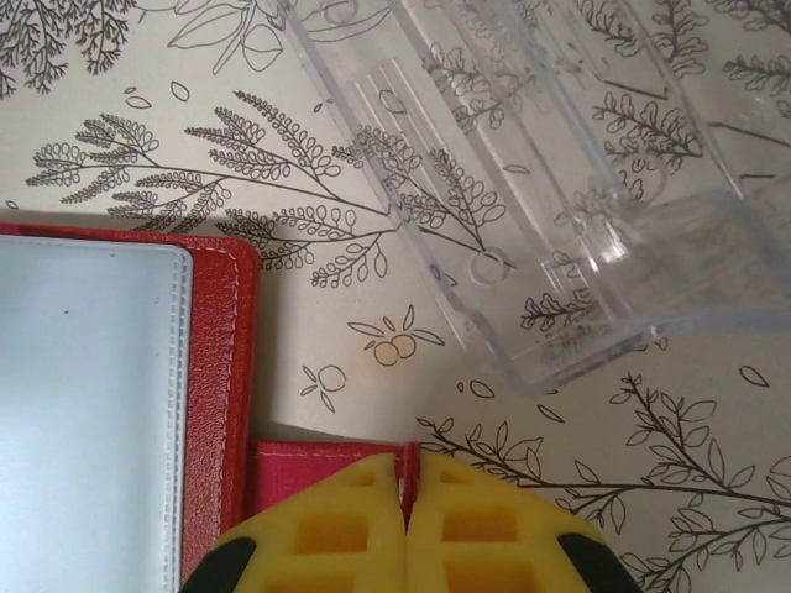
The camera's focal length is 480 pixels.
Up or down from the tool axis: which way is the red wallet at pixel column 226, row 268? Up
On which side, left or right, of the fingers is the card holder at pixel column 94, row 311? Left
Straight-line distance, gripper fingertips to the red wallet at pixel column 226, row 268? ~0.054 meters
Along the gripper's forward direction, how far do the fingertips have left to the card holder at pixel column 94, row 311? ~0.017 meters
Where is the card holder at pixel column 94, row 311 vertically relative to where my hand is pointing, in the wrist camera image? Up 0.028 meters
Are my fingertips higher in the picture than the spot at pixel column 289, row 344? No
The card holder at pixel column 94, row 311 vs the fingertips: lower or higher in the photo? Higher
